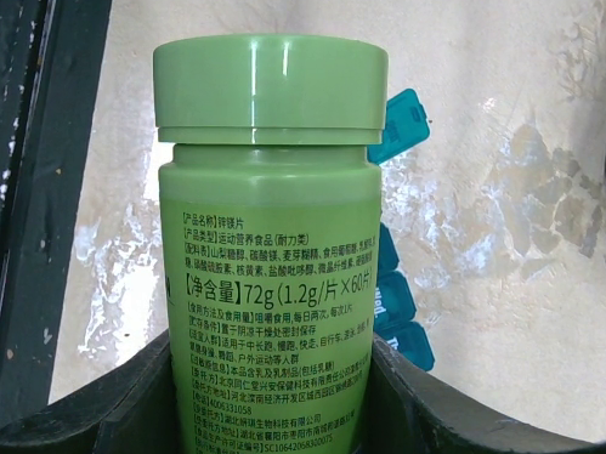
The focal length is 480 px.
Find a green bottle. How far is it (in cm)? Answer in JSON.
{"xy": [271, 118], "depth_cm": 8.3}
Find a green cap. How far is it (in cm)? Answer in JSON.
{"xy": [249, 90], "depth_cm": 8.2}
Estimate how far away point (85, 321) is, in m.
0.271
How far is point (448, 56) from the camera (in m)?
0.298
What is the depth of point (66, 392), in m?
0.267
